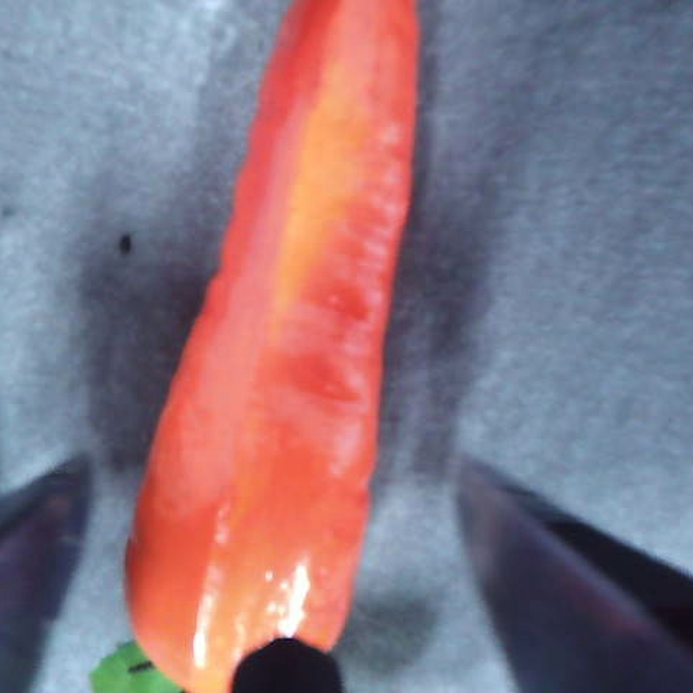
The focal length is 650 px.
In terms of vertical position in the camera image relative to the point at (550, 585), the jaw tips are further up.
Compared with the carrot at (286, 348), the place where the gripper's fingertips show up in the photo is lower.
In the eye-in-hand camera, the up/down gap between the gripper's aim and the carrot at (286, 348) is 1.3 in up.
